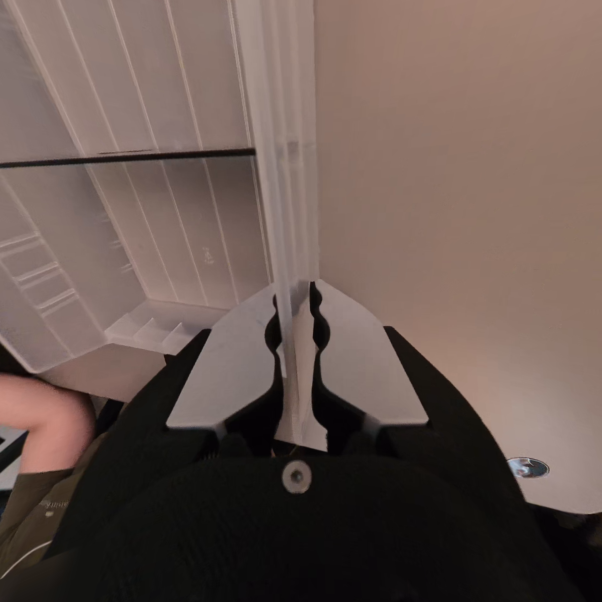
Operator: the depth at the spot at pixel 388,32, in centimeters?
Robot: 11.3 cm
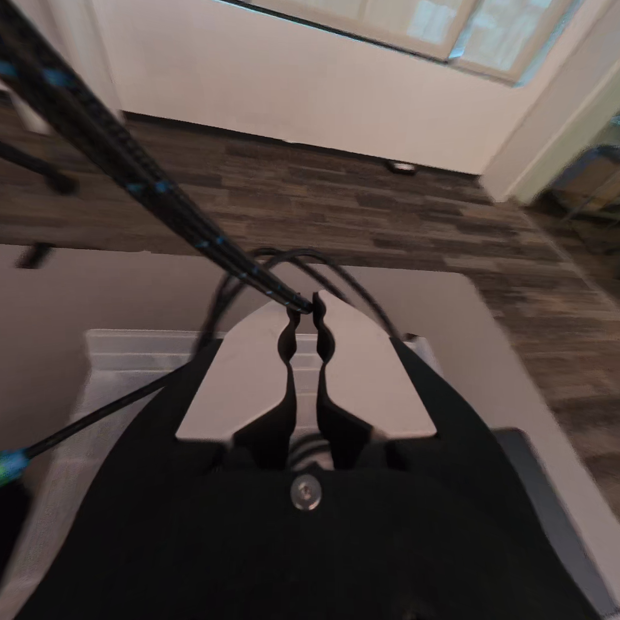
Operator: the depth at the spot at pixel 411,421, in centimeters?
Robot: 6.7 cm
